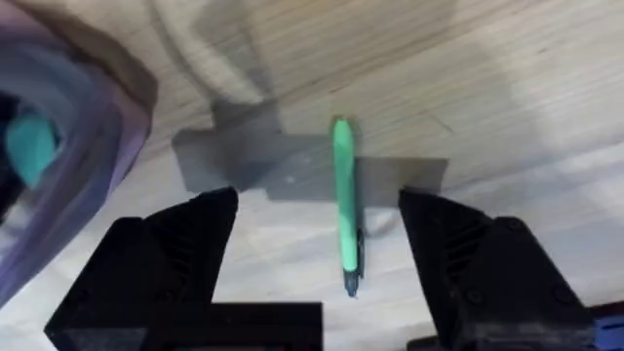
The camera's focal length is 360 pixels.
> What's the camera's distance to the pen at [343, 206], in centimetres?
20.7 centimetres.
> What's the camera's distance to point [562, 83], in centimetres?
16.6 centimetres.
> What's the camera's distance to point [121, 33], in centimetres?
15.8 centimetres.
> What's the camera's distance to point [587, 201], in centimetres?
20.9 centimetres.
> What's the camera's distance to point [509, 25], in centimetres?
15.1 centimetres.
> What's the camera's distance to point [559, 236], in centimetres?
22.7 centimetres.
